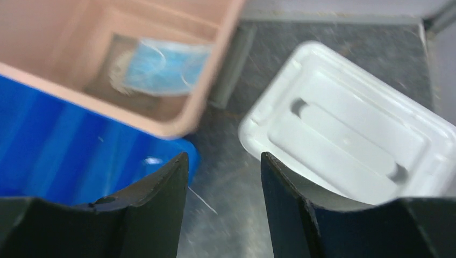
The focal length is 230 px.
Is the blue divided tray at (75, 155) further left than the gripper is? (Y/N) Y
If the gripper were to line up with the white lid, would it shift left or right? right
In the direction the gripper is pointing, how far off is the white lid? 146 mm
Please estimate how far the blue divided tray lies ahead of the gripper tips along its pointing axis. 102 mm
